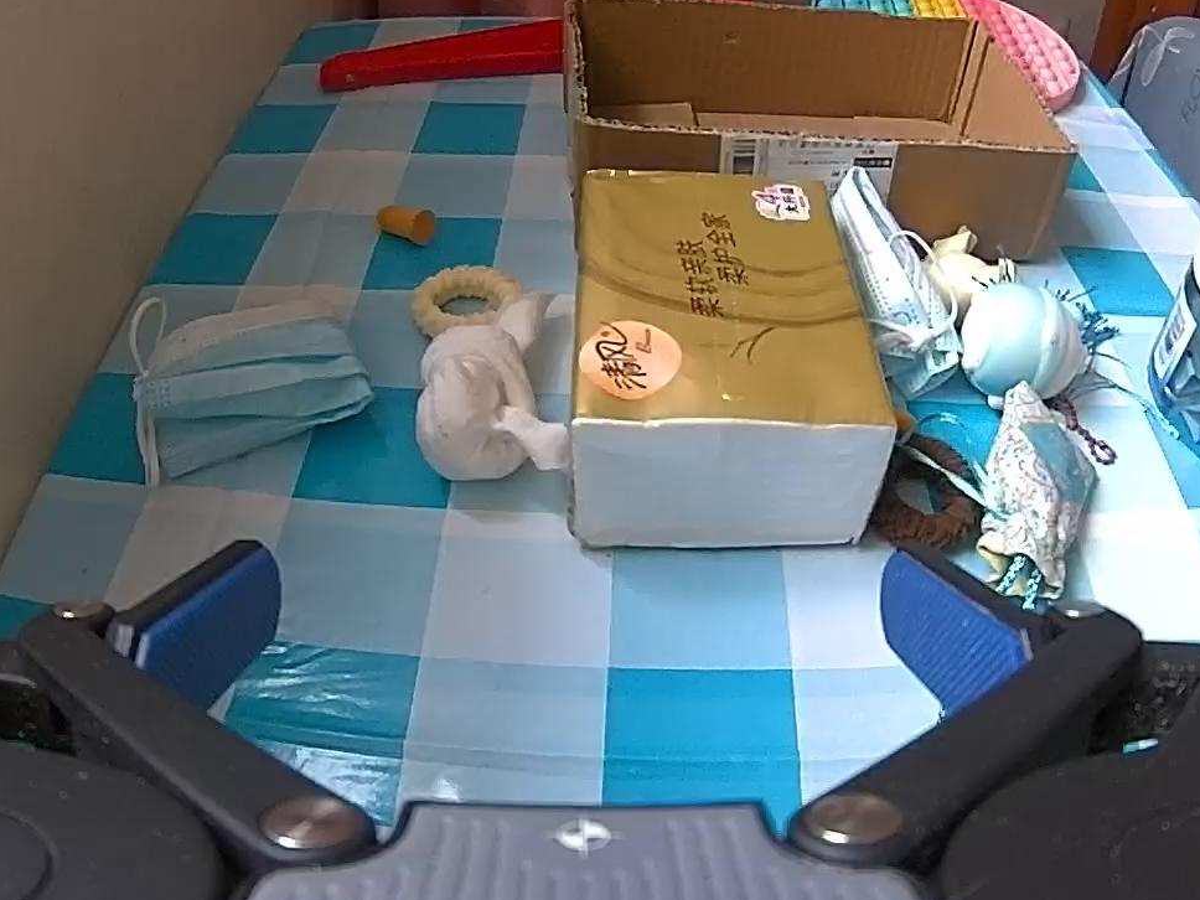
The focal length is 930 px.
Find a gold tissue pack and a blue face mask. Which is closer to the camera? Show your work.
Gold tissue pack: at (733, 414), depth ~ 25.0 cm
Blue face mask: at (223, 386), depth ~ 29.7 cm
Compare the depths: 25.0 < 29.7
Closer to the camera: gold tissue pack
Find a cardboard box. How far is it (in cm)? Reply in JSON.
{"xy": [671, 83], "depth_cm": 47.3}
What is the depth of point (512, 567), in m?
0.28
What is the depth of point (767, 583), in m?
0.28
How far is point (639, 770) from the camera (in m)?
0.23
